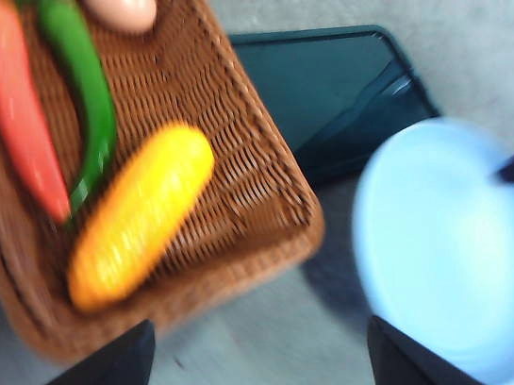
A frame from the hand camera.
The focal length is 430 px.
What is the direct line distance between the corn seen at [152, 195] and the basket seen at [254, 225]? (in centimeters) 9.0
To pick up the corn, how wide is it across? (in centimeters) 4.7
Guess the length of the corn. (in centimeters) 13.6
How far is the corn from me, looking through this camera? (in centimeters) 26.0
